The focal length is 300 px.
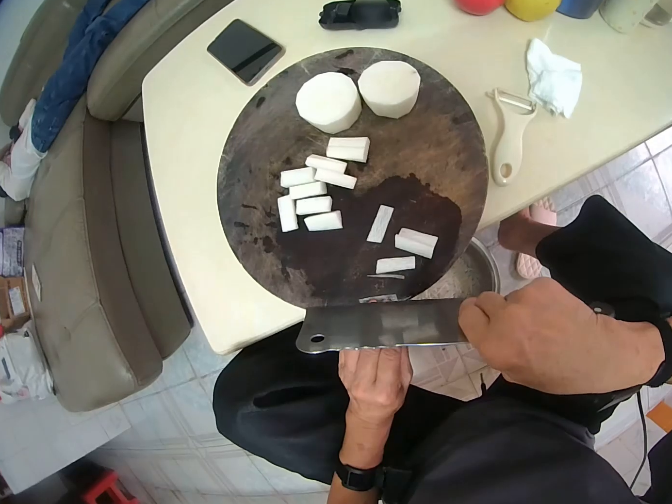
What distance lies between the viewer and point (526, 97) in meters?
0.275

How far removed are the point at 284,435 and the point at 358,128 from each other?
0.351m

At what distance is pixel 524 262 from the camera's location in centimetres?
68.2

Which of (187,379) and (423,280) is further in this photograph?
(187,379)

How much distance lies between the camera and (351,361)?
274mm

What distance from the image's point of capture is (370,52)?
29.6 cm

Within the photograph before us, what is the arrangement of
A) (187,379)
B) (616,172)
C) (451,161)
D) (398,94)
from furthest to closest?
(187,379) > (616,172) > (451,161) > (398,94)

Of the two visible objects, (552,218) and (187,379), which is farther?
(187,379)

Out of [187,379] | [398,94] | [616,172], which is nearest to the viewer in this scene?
[398,94]

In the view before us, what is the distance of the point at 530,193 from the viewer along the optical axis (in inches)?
11.23

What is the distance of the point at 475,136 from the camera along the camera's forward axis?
0.869 feet

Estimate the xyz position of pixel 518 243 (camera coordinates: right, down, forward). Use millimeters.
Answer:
(363, -18, 518)

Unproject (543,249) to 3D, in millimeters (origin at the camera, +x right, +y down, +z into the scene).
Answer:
(343, -4, 411)

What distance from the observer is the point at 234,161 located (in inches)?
13.52

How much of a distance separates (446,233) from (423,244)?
2.6 centimetres

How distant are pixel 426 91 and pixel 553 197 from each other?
0.621 m

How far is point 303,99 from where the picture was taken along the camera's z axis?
0.277 metres

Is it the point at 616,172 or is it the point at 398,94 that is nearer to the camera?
the point at 398,94

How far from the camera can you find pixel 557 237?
0.382 metres

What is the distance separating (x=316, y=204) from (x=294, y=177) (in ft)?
0.125

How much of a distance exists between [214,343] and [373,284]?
0.267 meters

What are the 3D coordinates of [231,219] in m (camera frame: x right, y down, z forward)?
(-0.128, -0.038, 0.345)

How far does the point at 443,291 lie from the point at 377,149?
54.7 centimetres
